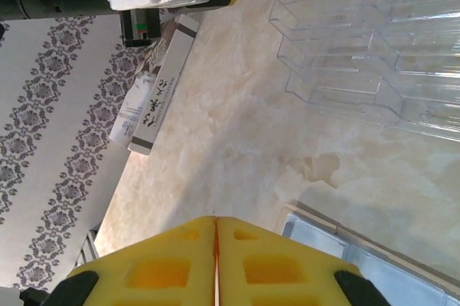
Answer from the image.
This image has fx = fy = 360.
In the picture, is moving to the tray seen at [396, 60] from the centre a move away from or towards the right edge? -> towards
Mirror this picture across its horizontal midline: is the tray seen at [396, 60] now left or right of centre? -> right
